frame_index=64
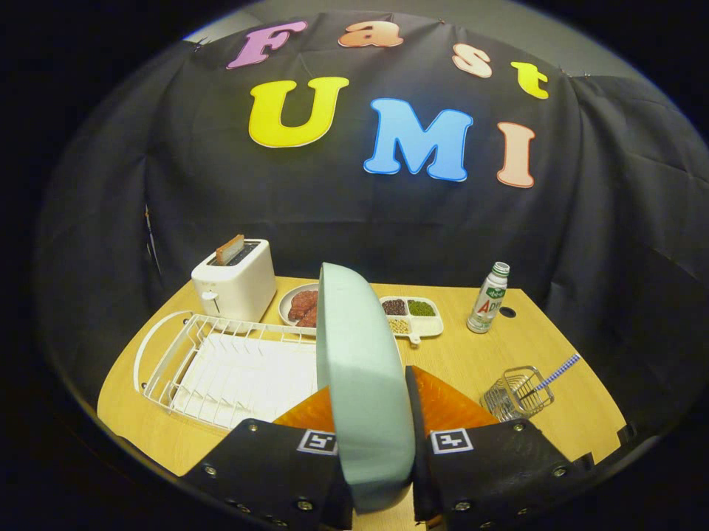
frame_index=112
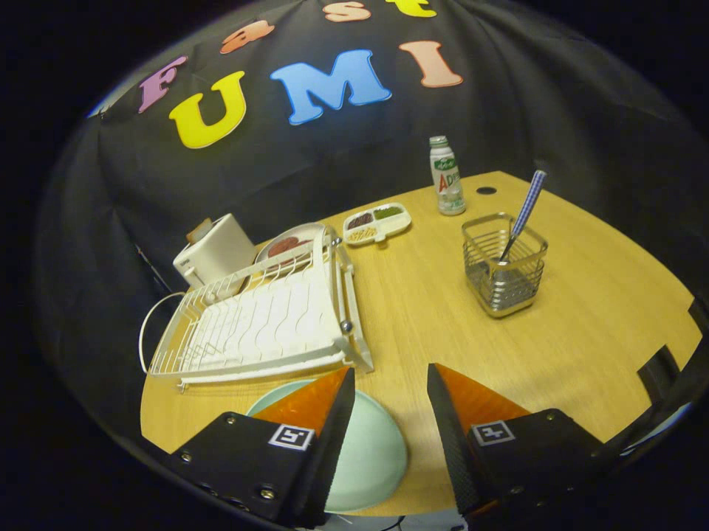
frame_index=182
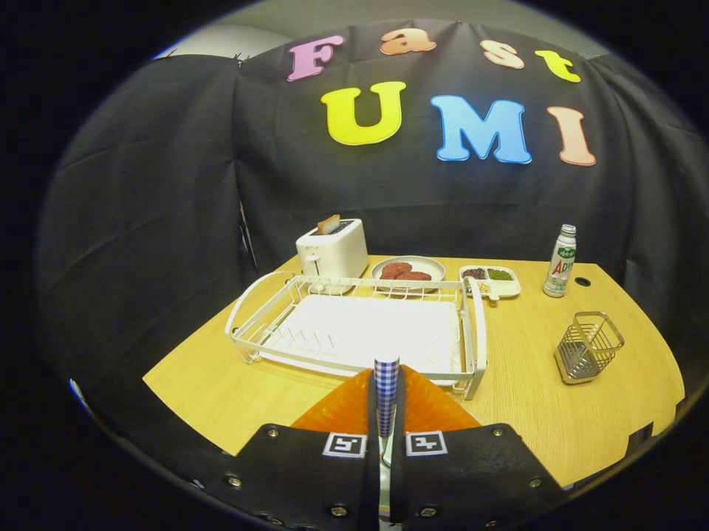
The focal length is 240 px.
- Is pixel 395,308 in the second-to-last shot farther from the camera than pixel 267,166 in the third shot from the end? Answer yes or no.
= No
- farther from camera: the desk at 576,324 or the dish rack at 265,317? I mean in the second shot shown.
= dish rack
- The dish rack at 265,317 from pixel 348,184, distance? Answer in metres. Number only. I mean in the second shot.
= 0.581
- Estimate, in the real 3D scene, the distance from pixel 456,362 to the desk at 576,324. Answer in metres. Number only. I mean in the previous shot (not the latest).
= 0.157
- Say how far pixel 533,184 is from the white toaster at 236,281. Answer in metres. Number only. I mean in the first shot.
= 1.057
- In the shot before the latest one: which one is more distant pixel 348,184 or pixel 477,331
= pixel 348,184
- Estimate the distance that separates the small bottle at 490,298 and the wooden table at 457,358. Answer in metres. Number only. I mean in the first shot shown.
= 0.166
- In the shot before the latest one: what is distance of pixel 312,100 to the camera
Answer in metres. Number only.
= 0.606
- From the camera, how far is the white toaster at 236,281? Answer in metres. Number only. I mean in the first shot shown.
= 0.424
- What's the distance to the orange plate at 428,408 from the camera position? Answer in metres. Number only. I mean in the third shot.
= 0.084
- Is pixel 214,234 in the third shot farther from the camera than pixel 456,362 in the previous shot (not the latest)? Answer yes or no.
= Yes
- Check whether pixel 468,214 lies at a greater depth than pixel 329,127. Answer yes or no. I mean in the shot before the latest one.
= No
